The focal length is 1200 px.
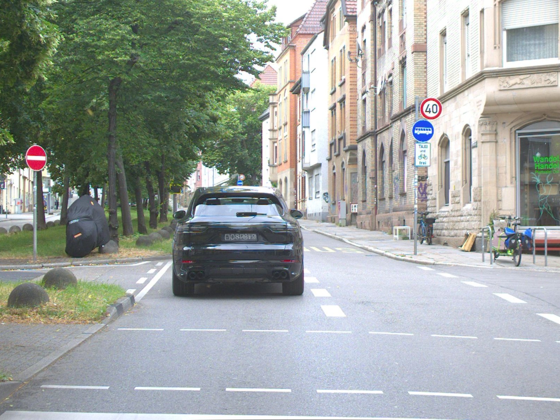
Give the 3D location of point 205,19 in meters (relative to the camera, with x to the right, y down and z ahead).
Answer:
(-1.79, -4.54, 28.72)

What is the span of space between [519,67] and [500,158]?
2588 mm

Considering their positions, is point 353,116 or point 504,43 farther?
point 353,116

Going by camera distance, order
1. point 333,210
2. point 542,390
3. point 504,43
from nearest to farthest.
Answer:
point 542,390
point 504,43
point 333,210

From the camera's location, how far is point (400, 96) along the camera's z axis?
52821 millimetres

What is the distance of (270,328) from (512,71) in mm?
19904

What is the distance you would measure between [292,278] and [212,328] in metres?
3.63

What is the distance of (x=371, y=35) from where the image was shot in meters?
60.3

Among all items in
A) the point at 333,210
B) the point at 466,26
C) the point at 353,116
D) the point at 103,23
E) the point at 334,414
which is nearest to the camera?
the point at 334,414

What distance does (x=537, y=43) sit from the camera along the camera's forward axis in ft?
106

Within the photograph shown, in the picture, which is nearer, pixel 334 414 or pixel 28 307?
pixel 334 414

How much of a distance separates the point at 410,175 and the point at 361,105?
16.9 metres

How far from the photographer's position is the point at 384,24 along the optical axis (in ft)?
185

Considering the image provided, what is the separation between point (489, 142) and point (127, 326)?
21.3m

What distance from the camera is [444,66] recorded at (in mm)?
40508

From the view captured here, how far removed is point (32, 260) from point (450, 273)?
9733 millimetres

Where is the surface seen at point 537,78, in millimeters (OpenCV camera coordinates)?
(6787, -3446, 31591)

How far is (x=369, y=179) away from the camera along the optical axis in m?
61.0

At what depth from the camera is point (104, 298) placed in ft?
49.8

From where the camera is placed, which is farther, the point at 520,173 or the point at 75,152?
the point at 75,152

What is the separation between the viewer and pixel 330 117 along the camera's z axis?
78149 mm

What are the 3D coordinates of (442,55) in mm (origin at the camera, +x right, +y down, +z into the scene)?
(5514, -5206, 40520)

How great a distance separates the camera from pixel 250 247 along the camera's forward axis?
16.9m
